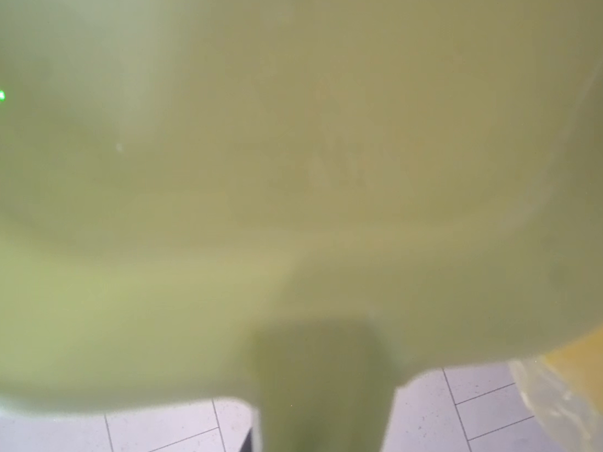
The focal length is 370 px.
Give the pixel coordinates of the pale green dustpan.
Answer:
[185,136]

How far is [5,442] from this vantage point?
0.403m

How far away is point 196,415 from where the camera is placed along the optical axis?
40.8 cm

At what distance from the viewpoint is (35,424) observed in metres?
0.406

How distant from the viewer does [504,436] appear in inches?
15.83

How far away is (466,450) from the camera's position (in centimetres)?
39.9

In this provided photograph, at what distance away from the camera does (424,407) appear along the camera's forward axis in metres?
0.404
